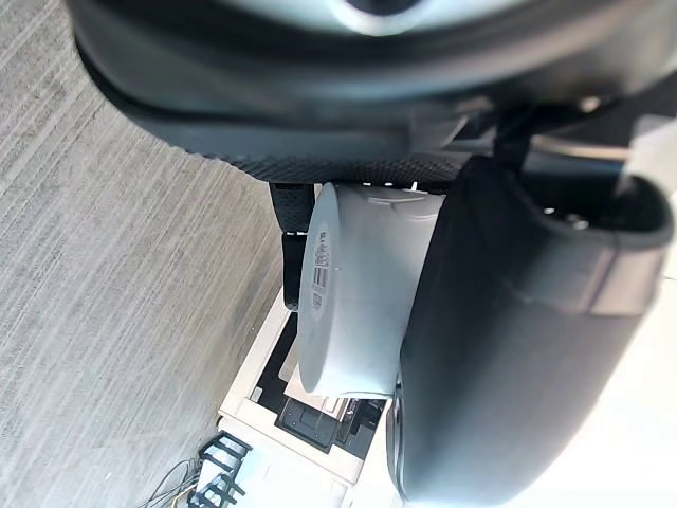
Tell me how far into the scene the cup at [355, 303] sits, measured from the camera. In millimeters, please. 80 millimeters
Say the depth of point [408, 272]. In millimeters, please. 80 millimeters
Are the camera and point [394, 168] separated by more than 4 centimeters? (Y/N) Y
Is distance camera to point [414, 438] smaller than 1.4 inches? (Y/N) N
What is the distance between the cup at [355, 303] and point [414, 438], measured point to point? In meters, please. 0.033 meters
